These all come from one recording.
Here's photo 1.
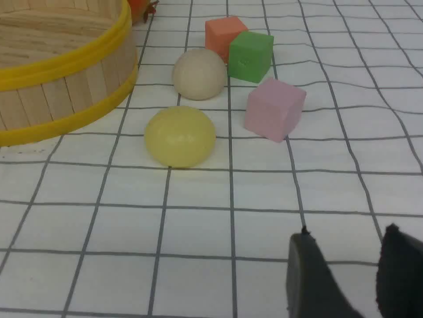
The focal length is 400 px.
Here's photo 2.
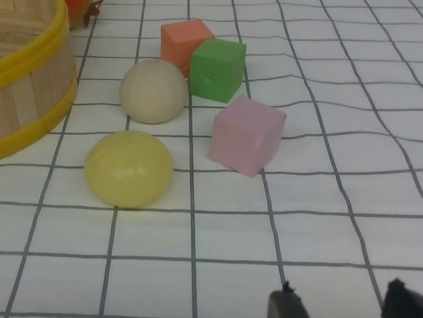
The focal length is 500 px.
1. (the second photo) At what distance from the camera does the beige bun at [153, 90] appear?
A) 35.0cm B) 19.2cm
A
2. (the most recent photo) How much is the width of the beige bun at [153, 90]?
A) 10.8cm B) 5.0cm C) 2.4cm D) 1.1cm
B
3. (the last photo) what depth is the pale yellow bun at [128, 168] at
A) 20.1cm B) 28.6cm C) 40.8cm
B
